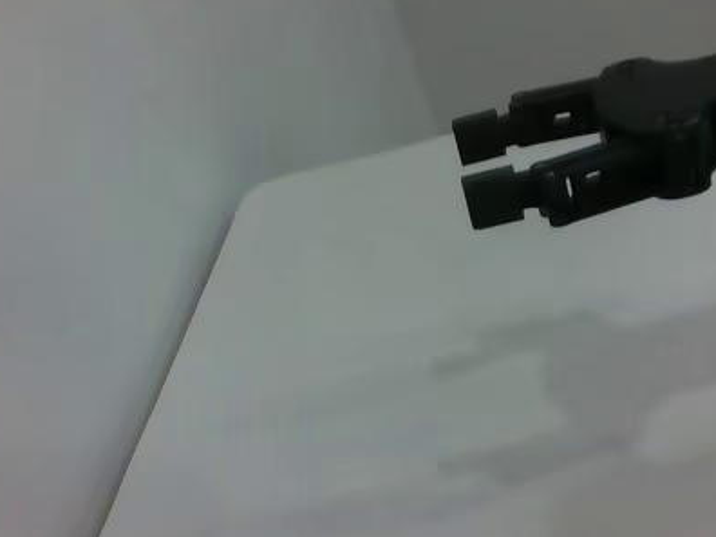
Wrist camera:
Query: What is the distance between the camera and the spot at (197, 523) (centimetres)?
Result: 35.6
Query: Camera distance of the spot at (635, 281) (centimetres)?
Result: 37.5
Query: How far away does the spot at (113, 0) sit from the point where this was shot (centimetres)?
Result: 42.7
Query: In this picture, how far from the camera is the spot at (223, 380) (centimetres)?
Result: 41.1
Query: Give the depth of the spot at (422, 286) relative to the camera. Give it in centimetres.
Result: 41.5
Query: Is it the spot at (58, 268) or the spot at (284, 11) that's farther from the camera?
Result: spot at (284, 11)
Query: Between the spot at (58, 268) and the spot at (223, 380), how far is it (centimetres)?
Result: 7.8
